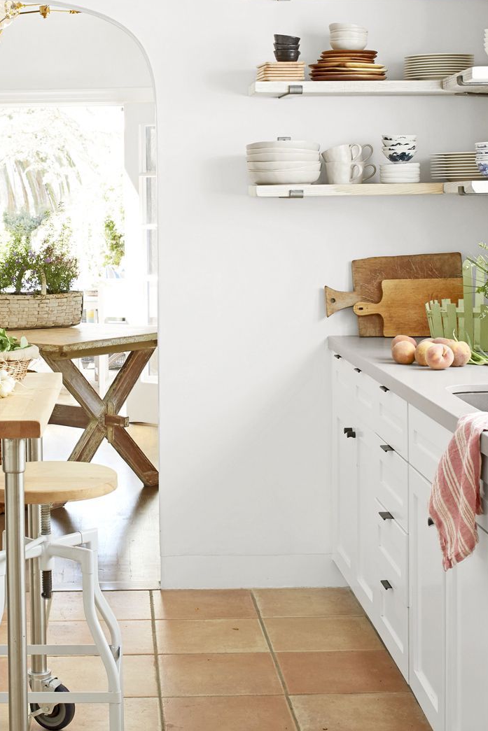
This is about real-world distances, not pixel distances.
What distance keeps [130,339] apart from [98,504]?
2.56 ft

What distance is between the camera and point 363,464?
381cm

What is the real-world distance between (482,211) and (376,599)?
5.06 ft

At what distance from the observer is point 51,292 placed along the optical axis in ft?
18.8

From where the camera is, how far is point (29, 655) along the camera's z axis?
10.2 feet

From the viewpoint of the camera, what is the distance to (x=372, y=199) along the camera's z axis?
169 inches

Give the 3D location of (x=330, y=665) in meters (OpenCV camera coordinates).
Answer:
(0.26, 0.90, 3.65)

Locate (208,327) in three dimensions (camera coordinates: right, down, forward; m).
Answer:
(-0.13, -0.14, 4.30)

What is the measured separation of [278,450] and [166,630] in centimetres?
80

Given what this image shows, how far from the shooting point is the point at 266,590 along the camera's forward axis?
14.3ft

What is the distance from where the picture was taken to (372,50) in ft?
13.5

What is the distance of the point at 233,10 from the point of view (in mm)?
4152

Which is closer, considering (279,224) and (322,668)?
(322,668)

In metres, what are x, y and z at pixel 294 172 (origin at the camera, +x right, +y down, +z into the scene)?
(0.17, -0.67, 4.00)

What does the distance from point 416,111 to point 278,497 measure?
1513 mm

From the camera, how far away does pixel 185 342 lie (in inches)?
169

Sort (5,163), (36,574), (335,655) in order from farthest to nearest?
(5,163), (335,655), (36,574)

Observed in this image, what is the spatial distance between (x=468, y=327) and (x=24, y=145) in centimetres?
533

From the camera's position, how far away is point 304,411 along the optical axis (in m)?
4.36

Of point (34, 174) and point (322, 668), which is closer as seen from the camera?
point (322, 668)

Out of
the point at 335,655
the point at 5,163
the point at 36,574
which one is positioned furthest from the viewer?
the point at 5,163

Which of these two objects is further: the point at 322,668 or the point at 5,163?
the point at 5,163

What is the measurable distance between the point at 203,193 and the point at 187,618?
4.88 feet
